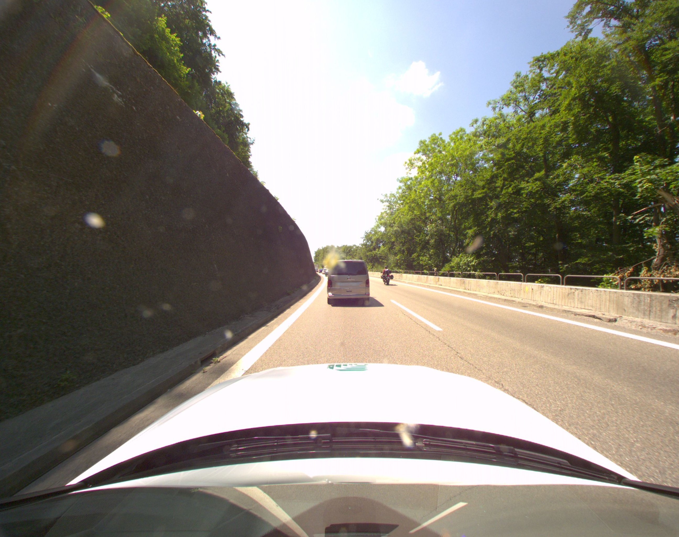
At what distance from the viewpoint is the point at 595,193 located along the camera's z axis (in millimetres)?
12328

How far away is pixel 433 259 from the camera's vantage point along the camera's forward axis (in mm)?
30738

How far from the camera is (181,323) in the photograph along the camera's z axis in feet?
16.1

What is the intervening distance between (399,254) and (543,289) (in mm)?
45835

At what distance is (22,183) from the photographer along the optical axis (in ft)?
9.86

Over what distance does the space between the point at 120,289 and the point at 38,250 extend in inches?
40.7

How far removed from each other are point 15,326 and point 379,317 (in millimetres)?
7088

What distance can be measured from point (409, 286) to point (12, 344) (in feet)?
67.7

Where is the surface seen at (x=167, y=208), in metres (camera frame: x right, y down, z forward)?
(-3.86, -1.26, 5.56)

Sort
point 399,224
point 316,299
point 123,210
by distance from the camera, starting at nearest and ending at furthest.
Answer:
point 123,210
point 316,299
point 399,224

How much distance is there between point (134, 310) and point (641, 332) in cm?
1032

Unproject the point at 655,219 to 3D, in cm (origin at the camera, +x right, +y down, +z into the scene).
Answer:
(1166, -174, 950)

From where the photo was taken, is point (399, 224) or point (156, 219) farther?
point (399, 224)

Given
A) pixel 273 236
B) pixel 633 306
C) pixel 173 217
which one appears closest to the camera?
pixel 173 217

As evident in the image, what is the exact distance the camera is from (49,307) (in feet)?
9.55

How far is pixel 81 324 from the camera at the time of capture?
10.4 feet

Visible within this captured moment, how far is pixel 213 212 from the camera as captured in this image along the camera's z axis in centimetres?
774

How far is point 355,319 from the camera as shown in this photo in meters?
7.71

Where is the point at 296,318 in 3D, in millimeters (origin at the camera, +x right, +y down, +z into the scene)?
(-1537, 1608, 8116)

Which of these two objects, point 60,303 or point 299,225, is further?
point 299,225

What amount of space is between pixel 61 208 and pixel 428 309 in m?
9.72

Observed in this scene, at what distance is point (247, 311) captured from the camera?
805cm

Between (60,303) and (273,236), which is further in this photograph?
(273,236)
